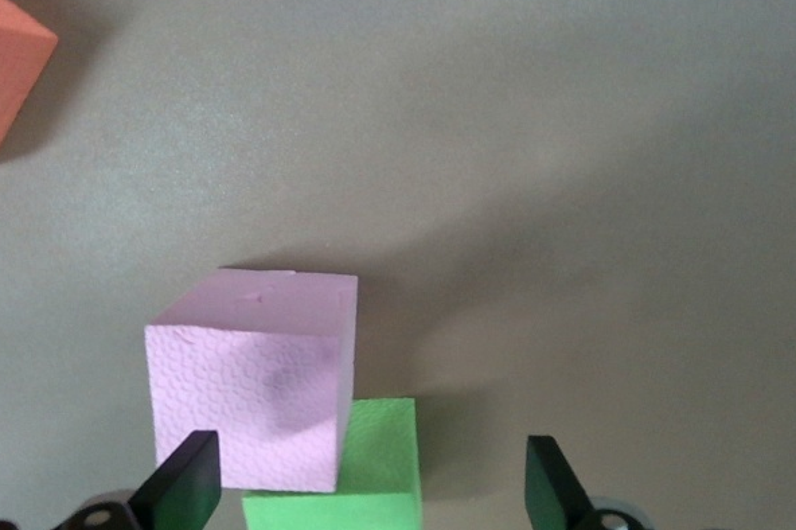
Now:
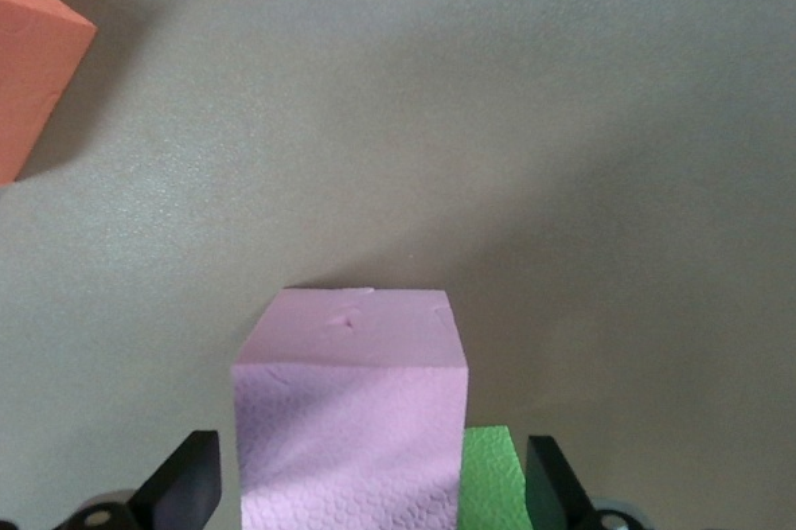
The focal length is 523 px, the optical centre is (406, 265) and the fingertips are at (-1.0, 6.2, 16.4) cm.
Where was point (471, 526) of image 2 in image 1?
[356, 475]
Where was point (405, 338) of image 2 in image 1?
[301, 311]
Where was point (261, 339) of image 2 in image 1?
[179, 307]
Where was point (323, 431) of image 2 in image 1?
[221, 385]
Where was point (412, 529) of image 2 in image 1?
[297, 471]
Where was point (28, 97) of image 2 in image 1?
out of view
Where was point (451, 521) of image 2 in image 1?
[330, 466]
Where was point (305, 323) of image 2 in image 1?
[223, 296]
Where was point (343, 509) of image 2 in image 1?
[240, 451]
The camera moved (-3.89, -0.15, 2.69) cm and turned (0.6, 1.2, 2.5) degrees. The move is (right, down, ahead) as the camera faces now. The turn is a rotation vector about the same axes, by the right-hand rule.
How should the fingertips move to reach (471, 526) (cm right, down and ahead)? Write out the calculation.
Same point in image 1: (356, 475)
Lens distortion: small
Corrected for the turn = (356, 475) rotated by (-0.6, -1.2, -2.5) degrees = (354, 484)
Disparity in x = 354 − 471 = -117 px
Pixels from centre = 354 − 406 = -52 px
Depth = (focal length × move right − pixels from centre × move ahead) / disparity = (523 × (-3.89) − (-52) × 2.69) / (-117) = (-2034.47 − (-139.88)) / (-117) = -1894.59 / (-117) = 16.2 cm
Right of the camera = (x − centre x) × depth / focal length = (471 − 406) × 16.2 / 523 = 2.0 cm
Down from the camera = (y − centre y) × depth / focal length = (526 − 265) × 16.2 / 523 = 8.1 cm
Offset = (right, down, depth) − fingertips = (2.0, 8.1, 16.2) − (-1.0, 6.2, 16.4) = (3.0, 1.9, -0.2) cm
Is that point where the fingertips would close? no
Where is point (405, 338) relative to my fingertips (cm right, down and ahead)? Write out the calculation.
Same point in image 1: (301, 311)
Lens distortion: small
Corrected for the turn = (301, 311) rotated by (-0.6, -1.2, -2.5) degrees = (292, 322)
Disparity in x = 292 − 405 = -113 px
Pixels from centre = 292 − 406 = -114 px
Depth = (focal length × move right − pixels from centre × move ahead) / disparity = (523 × (-3.89) − (-114) × 2.69) / (-113) = (-2034.47 − (-306.66)) / (-113) = -1727.81 / (-113) = 15.3 cm
Right of the camera = (x − centre x) × depth / focal length = (405 − 406) × 15.3 / 523 = 0.0 cm
Down from the camera = (y − centre y) × depth / focal length = (338 − 265) × 15.3 / 523 = 2.1 cm
Offset = (right, down, depth) − fingertips = (0.0, 2.1, 15.3) − (-1.0, 6.2, 16.4) = (1.0, -4.1, -1.1) cm
Is that point where the fingertips would close? no
